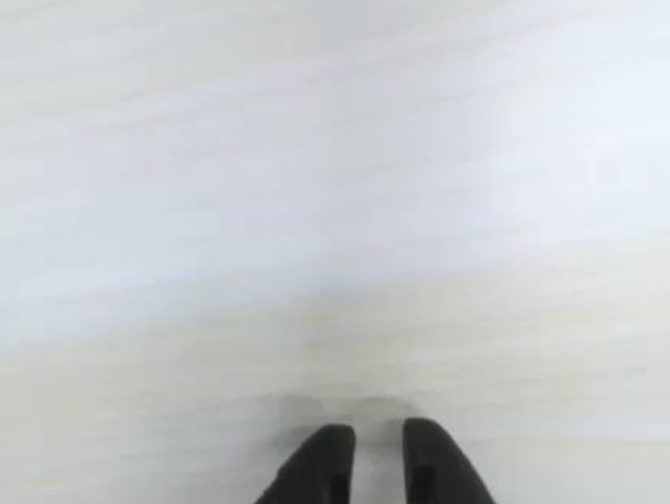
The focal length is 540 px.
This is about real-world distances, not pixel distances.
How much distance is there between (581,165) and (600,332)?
3.6 centimetres

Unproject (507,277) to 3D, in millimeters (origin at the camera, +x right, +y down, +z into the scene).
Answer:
(38, 6, 123)

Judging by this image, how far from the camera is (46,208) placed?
13.2 centimetres

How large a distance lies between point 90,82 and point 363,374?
9.6 centimetres

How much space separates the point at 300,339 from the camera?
0.414 ft

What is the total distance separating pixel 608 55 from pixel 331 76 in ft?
0.20

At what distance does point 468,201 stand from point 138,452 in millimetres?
99

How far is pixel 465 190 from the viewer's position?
12.4 centimetres

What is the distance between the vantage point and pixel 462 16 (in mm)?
125

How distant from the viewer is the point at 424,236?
0.409 ft

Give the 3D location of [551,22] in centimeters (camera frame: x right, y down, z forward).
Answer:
(4.7, -5.0, 12.4)

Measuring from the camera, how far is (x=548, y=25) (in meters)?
0.12

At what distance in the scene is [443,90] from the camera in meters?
0.12

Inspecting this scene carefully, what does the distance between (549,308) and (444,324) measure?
0.074ft

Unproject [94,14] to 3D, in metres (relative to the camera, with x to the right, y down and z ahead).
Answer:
(-0.058, -0.057, 0.132)

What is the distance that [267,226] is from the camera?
127 millimetres

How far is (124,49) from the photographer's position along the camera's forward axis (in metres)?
0.13
